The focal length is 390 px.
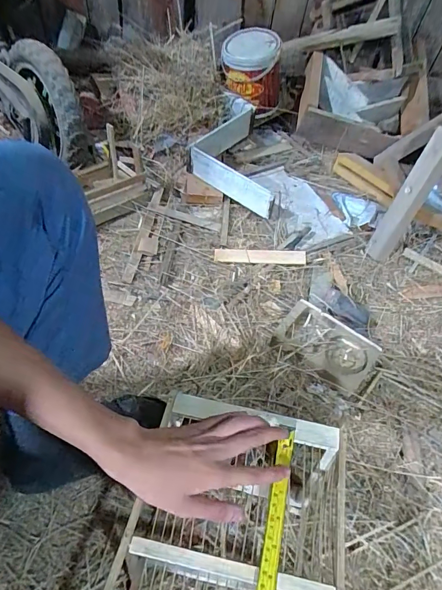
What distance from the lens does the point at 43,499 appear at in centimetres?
60.5

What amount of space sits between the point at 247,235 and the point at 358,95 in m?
0.68

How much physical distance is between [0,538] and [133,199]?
2.526 ft

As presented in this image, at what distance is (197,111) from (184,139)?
8.7 centimetres

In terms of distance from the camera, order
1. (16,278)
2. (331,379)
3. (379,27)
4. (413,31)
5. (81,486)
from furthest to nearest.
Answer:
(413,31), (379,27), (331,379), (81,486), (16,278)

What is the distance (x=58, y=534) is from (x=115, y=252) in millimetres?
610

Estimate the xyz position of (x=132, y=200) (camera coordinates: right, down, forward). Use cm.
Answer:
(-23.4, -24.8, 103.7)

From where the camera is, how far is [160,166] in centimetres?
118.1

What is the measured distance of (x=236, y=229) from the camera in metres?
1.07

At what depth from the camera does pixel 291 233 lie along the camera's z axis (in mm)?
1010

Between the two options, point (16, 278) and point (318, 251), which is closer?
point (16, 278)

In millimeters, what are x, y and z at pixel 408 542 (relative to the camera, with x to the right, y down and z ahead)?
(284, 374, 593)

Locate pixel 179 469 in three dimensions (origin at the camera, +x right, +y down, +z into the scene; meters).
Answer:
(-0.040, 0.169, 0.381)

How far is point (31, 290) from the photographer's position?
402mm

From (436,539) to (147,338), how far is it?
1.952 feet

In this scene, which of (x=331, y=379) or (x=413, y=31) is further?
(x=413, y=31)

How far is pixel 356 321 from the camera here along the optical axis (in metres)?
0.84

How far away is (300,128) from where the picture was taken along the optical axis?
1250 millimetres

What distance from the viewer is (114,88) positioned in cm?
121.9

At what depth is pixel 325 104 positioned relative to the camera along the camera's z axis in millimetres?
1330

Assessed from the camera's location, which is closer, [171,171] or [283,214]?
[283,214]

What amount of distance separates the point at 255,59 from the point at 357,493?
110.1cm

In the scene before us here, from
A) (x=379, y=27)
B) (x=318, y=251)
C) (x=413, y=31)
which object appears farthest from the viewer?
(x=413, y=31)
